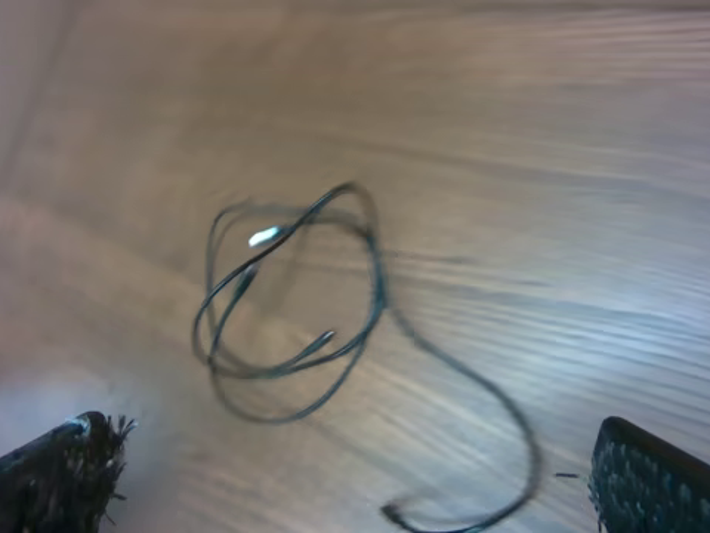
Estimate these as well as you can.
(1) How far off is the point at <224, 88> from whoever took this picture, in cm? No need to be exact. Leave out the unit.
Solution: 64
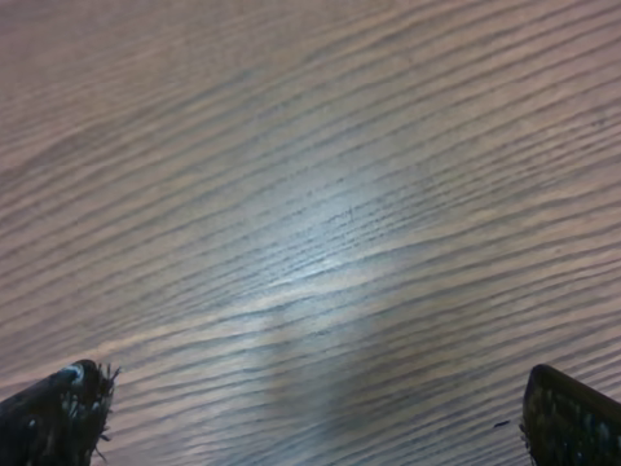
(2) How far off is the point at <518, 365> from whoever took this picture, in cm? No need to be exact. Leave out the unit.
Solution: 20
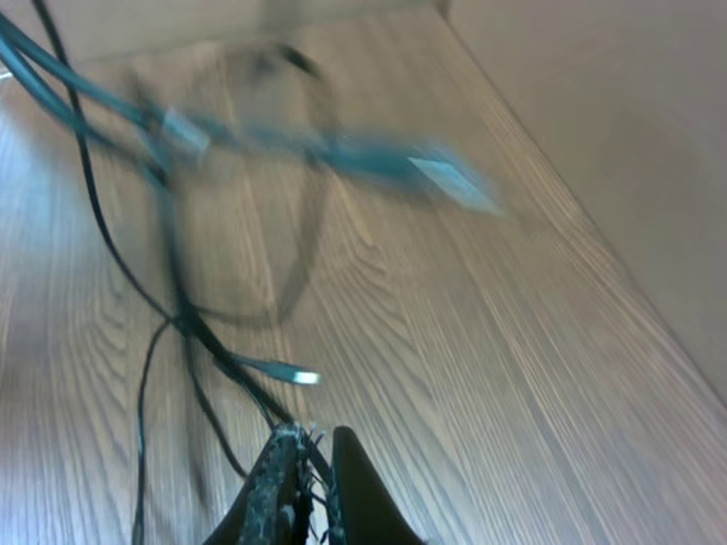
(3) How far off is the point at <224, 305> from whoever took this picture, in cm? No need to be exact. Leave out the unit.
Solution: 52
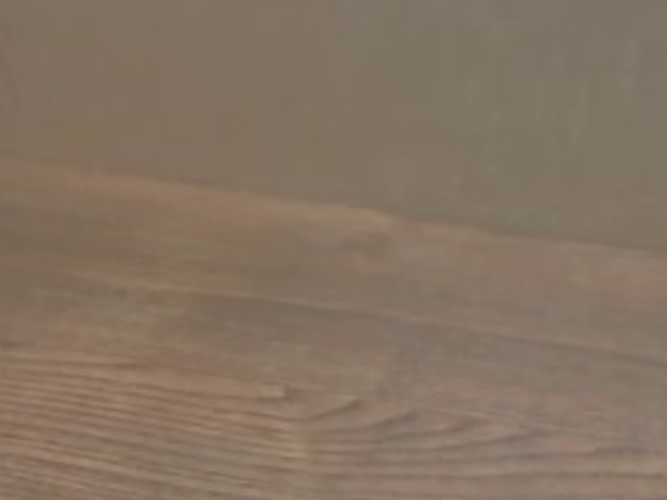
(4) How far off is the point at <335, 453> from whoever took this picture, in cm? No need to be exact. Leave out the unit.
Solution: 36
